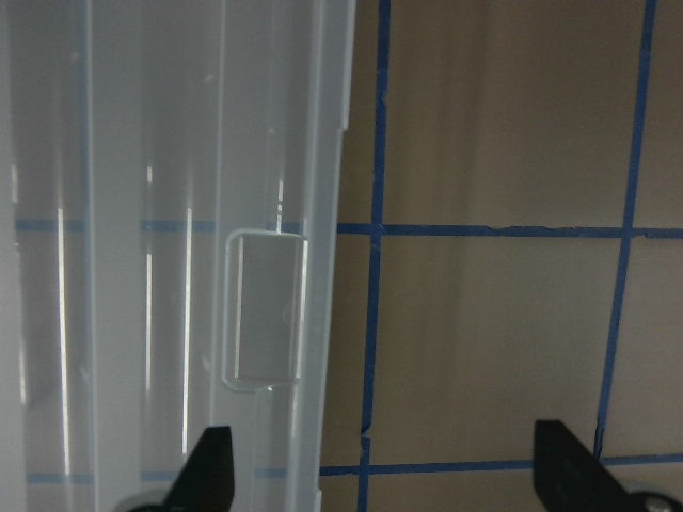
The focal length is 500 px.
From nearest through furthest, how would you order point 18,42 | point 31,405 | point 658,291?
point 18,42, point 31,405, point 658,291

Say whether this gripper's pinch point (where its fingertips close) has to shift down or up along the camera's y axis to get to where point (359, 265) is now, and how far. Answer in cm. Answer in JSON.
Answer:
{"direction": "up", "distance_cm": 4.9}

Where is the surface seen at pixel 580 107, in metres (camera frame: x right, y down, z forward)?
(0.210, -0.133, 0.441)

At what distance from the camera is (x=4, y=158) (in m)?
0.409

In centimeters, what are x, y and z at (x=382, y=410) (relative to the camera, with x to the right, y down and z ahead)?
(3.7, 14.9, 47.9)

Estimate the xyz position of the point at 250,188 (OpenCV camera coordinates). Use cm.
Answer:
(-8.1, -5.9, 42.9)

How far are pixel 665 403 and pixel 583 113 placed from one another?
307 millimetres

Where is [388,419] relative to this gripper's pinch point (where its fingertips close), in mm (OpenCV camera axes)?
(32, 101, 321)

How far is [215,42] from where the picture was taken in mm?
407

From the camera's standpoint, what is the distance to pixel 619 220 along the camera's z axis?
0.464m

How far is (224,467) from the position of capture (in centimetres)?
13.6

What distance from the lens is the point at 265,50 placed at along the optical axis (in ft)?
1.349

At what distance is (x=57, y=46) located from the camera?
397 mm

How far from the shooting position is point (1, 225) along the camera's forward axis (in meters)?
0.419

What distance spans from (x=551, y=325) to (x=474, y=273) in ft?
0.310

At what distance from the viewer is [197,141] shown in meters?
0.420

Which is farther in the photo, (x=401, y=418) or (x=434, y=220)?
(x=401, y=418)

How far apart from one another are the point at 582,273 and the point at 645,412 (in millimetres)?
168

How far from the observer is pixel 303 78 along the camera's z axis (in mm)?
418

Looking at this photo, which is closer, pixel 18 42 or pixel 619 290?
pixel 18 42

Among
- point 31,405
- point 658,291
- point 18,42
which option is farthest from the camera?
point 658,291

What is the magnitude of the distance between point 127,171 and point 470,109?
0.299 meters

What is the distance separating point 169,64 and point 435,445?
0.425 meters

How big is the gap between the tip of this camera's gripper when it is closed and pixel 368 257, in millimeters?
296

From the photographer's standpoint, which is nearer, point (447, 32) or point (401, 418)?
point (447, 32)

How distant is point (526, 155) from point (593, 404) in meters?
0.261

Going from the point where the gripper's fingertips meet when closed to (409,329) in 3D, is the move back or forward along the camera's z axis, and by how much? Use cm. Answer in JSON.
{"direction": "forward", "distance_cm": 30.6}
